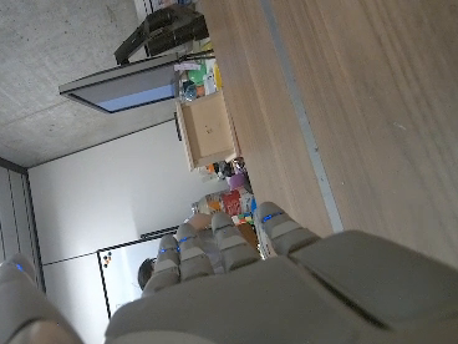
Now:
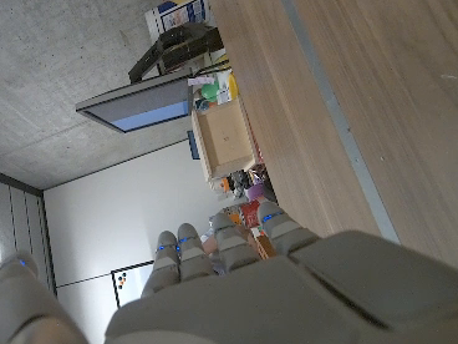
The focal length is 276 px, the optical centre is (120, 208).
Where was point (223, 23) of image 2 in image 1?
[209, 12]
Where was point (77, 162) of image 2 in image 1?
[63, 140]
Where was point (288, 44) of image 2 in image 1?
[267, 53]
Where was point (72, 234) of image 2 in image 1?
[58, 214]
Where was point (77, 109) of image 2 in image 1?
[62, 91]
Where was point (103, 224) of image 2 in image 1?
[89, 204]
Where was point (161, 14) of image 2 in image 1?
out of view
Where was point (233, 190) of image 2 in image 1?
[217, 172]
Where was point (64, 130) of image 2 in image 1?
[48, 107]
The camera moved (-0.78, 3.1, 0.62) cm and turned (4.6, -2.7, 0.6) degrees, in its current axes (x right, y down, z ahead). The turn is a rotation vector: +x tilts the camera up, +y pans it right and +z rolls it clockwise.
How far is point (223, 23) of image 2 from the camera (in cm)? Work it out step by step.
Match in image 1: (209, 12)
Lens distortion: small, but non-square pixels can throw off triangulation
Depth by eye ≈ 52.9 cm
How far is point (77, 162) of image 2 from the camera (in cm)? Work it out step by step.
Match in image 1: (63, 140)
Lens distortion: small, but non-square pixels can throw off triangulation
Depth by eye ≈ 231.8 cm
